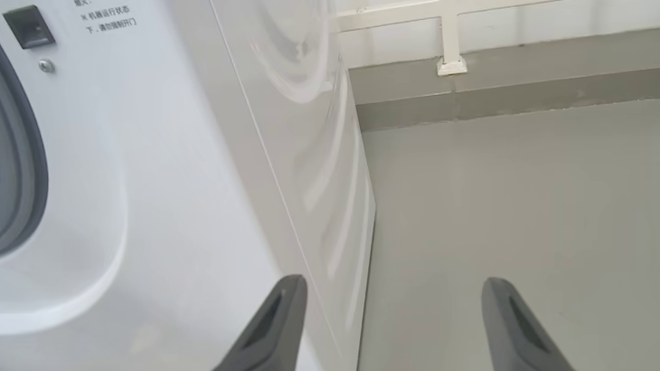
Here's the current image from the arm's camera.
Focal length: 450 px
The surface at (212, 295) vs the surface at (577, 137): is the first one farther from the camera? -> no
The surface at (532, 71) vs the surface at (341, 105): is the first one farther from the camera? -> yes
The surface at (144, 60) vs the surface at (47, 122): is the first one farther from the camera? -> no
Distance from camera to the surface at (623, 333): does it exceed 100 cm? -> no
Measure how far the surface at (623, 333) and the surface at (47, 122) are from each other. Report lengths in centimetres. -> It comes to 59.8 cm.
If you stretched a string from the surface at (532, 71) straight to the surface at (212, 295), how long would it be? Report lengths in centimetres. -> That's roughly 88.9 cm.
